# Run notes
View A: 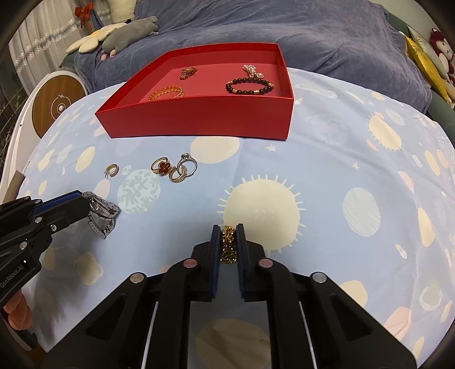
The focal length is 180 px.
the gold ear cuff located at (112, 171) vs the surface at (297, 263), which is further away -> The gold ear cuff located at (112, 171).
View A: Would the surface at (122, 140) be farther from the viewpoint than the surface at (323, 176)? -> Yes.
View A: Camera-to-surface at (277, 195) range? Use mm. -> 140 millimetres.
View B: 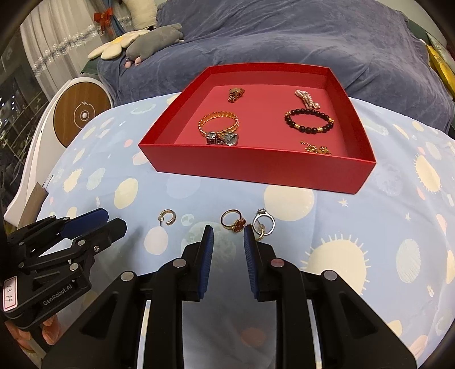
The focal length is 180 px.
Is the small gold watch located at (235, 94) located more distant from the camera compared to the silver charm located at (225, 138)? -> Yes.
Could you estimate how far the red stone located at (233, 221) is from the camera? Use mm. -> 159 millimetres.
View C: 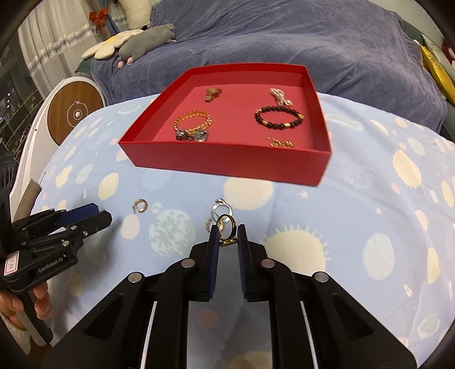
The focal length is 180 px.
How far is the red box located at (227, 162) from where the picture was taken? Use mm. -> 170 millimetres.
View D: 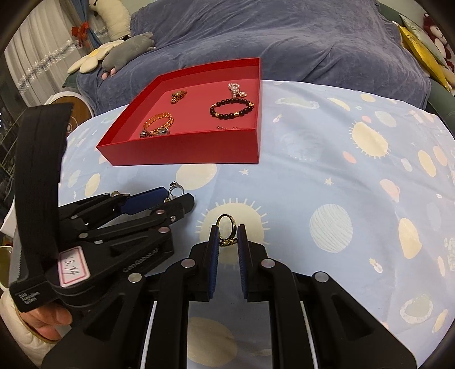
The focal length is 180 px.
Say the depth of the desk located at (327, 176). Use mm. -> 167 millimetres.
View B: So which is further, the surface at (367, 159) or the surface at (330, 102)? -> The surface at (330, 102).
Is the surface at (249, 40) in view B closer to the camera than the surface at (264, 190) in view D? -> No.
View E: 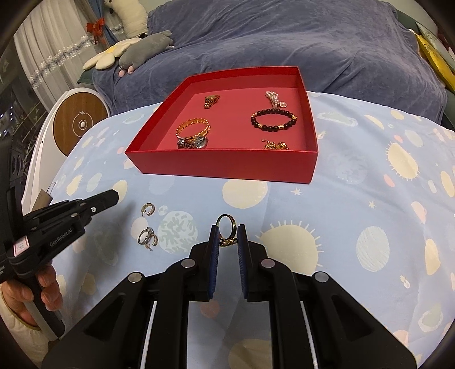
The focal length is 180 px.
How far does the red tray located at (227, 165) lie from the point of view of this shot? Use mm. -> 188 millimetres.
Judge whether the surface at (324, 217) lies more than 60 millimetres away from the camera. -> Yes.
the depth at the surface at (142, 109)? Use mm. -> 404 millimetres.
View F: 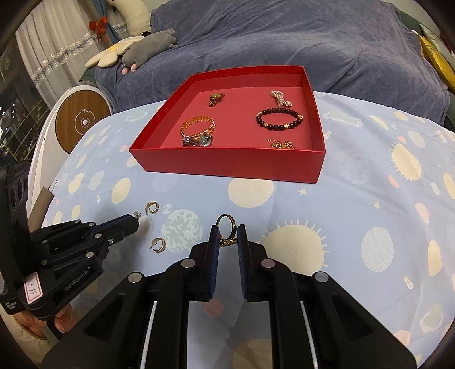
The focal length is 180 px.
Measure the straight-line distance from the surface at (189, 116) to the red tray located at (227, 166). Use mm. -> 180 millimetres.
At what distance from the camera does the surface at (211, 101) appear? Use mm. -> 309 millimetres.
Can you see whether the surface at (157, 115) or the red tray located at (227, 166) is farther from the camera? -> The surface at (157, 115).
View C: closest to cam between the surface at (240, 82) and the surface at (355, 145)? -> The surface at (355, 145).
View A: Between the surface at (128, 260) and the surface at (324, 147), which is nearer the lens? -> The surface at (128, 260).
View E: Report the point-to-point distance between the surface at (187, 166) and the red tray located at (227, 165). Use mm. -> 51 millimetres.
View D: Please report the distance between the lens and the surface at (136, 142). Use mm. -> 191 millimetres.
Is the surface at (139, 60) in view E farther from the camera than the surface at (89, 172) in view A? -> Yes.
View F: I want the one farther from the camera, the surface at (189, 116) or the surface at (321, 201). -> The surface at (189, 116).
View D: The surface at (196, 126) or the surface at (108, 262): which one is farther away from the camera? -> The surface at (196, 126).
